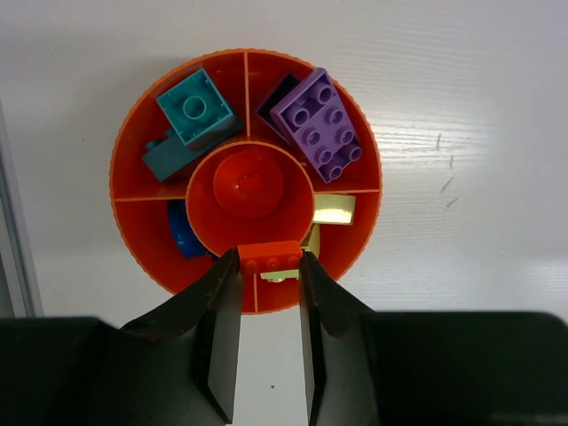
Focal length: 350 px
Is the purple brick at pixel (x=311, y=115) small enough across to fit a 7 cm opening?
yes

